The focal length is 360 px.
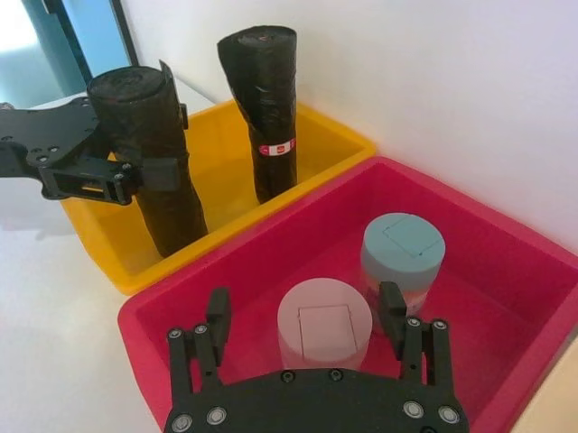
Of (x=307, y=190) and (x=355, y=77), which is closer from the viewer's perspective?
(x=307, y=190)

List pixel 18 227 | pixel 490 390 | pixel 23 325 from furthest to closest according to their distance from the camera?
1. pixel 18 227
2. pixel 23 325
3. pixel 490 390

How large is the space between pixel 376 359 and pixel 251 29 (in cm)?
26.6

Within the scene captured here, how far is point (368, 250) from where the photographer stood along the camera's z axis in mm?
216

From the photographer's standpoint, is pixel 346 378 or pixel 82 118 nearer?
pixel 346 378

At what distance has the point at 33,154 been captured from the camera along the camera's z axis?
0.188m

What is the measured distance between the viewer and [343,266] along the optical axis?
30.9cm

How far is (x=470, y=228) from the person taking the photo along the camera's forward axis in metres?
0.264

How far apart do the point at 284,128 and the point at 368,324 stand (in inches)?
7.22

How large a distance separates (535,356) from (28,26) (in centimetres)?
175.4

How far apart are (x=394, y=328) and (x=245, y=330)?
148mm

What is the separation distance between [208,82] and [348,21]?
0.307 m

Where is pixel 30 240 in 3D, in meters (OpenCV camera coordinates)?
(-0.255, 0.023, 0.343)

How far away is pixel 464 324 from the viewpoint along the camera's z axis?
261 millimetres

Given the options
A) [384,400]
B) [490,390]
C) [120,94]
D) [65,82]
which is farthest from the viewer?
[65,82]

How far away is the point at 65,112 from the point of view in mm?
221

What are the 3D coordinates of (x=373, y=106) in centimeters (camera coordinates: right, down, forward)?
(7.5, -10.0, 32.1)

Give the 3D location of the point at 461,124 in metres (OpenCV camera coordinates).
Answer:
(0.128, -0.070, 0.265)

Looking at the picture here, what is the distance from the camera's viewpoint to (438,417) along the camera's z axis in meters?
0.096

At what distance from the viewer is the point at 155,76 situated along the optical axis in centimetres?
21.9

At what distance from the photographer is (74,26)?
3.984ft

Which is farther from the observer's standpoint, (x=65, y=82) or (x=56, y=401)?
(x=65, y=82)

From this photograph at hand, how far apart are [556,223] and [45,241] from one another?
435 mm
